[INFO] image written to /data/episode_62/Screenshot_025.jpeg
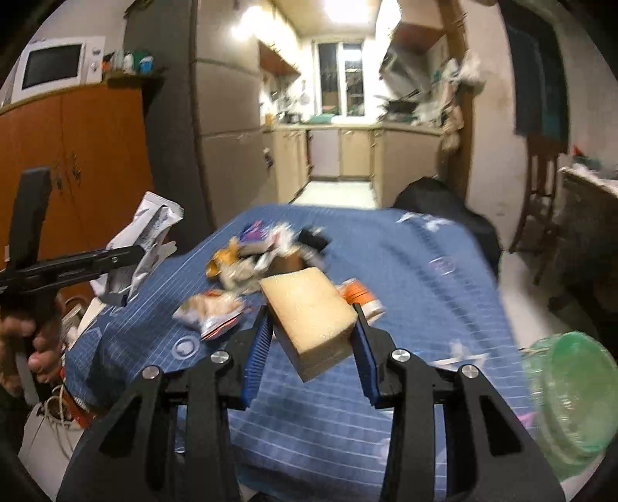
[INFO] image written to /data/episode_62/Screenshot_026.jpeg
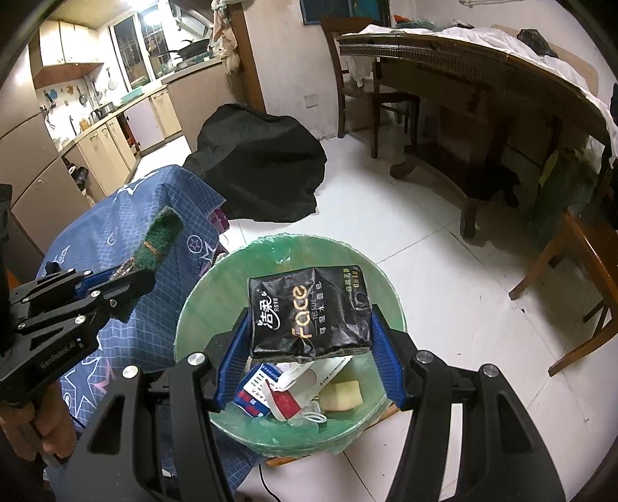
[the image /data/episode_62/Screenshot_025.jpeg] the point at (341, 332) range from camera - 97 mm
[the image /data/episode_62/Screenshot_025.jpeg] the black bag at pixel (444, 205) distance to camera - 1231 mm
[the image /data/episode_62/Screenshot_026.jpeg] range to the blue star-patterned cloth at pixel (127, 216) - 347 mm
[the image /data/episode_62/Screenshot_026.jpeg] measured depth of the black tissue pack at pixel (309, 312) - 110 mm
